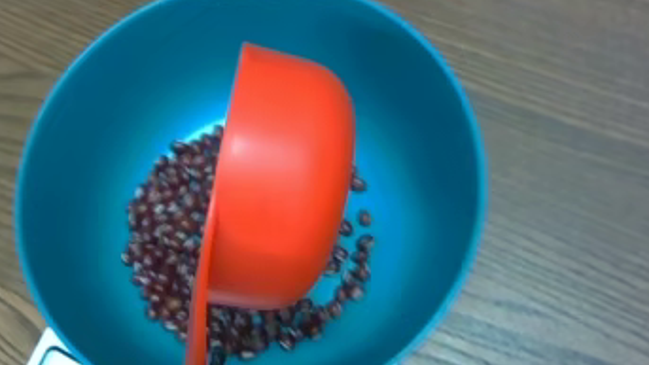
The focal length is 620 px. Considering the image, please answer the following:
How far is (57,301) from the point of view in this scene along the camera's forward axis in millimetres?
209

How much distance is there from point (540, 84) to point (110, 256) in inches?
9.28

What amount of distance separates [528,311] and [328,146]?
0.198 metres

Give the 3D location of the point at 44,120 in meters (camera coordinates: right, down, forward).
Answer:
(-0.109, -0.025, 0.228)

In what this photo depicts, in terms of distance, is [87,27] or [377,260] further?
[87,27]

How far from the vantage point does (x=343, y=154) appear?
141 mm

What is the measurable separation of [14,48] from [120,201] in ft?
0.549

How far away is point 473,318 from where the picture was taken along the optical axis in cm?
29.8

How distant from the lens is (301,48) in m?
0.272

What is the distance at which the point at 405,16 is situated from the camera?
365 mm

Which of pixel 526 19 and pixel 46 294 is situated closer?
pixel 46 294

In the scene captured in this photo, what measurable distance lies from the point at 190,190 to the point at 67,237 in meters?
0.062

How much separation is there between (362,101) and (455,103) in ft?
0.192

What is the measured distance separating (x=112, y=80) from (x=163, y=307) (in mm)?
99

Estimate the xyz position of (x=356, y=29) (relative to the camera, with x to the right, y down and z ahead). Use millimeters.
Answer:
(11, -60, 252)

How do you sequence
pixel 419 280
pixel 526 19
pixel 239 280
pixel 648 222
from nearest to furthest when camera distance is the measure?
pixel 239 280 < pixel 419 280 < pixel 648 222 < pixel 526 19

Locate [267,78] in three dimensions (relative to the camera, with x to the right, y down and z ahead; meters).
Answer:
(-0.013, -0.024, 0.142)

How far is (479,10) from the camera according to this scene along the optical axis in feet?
1.196

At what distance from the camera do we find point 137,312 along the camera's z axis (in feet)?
0.824

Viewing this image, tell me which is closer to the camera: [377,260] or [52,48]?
[377,260]

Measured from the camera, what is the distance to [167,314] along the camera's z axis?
0.253 meters

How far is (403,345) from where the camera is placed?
19.5 centimetres

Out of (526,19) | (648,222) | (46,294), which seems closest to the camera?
(46,294)
